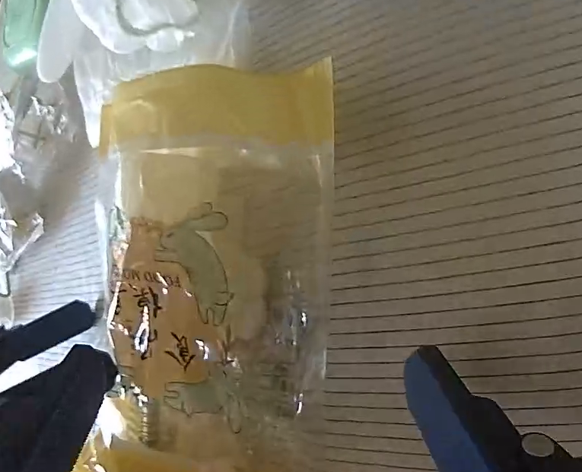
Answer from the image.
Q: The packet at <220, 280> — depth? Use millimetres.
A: 157 millimetres.
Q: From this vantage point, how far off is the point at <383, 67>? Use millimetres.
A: 161 millimetres.
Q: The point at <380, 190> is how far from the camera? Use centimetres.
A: 15.8 centimetres.
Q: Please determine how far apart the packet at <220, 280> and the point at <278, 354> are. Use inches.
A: 1.3 inches.
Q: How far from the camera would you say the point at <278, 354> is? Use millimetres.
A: 162 millimetres.
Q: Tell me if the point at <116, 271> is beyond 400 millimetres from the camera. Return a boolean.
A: False
